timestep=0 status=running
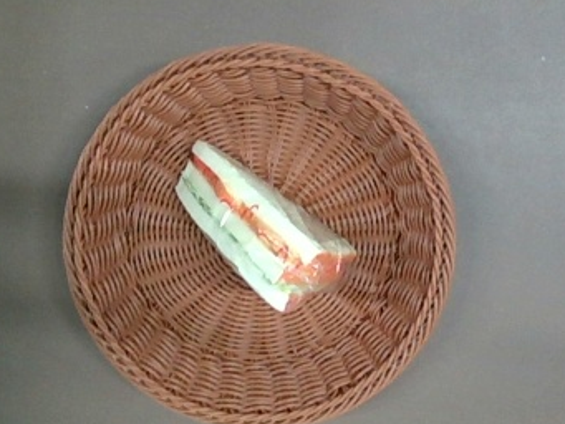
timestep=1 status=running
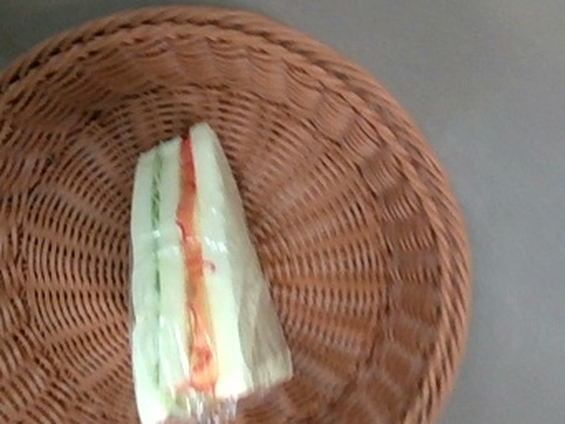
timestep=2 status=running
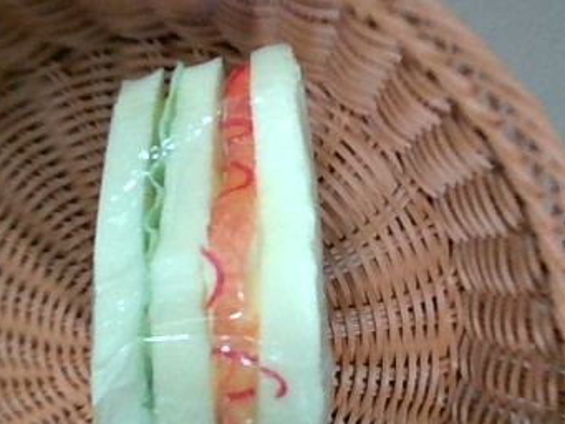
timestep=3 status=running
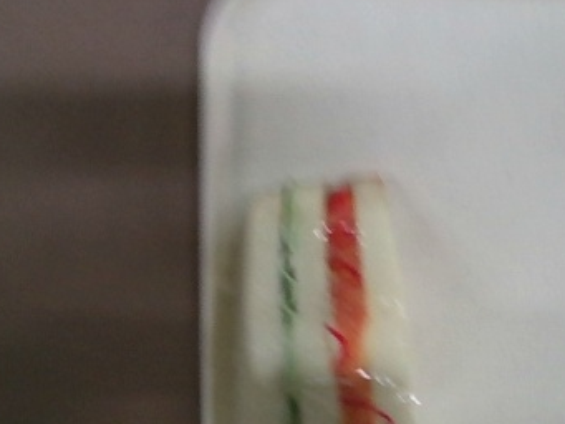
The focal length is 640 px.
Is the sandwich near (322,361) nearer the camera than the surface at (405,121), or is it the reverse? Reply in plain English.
When the sandwich near (322,361) and the surface at (405,121) are compared by distance to the camera, the closer is the sandwich near (322,361).

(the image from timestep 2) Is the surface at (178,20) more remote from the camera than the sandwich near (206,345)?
yes

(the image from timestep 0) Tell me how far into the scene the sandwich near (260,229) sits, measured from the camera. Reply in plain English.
In camera coordinates, the sandwich near (260,229) has a depth of 431 millimeters.

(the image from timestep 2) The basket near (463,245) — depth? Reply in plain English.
The z-distance from the camera to the basket near (463,245) is 219 millimeters.

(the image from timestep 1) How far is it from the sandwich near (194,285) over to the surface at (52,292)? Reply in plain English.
Straight-line distance, the sandwich near (194,285) to the surface at (52,292): 139 millimeters.

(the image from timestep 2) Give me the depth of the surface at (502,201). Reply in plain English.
The surface at (502,201) is at a depth of 189 millimeters.

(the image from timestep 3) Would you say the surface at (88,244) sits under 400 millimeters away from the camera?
yes

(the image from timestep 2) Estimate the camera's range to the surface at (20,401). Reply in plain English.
The surface at (20,401) lies at roughly 250 millimeters from the camera.

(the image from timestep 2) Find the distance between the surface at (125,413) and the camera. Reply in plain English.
From the lens, the surface at (125,413) is about 119 millimeters away.

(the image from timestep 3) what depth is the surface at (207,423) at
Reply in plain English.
Seen from the camera, the surface at (207,423) lies at a depth of 269 millimeters.

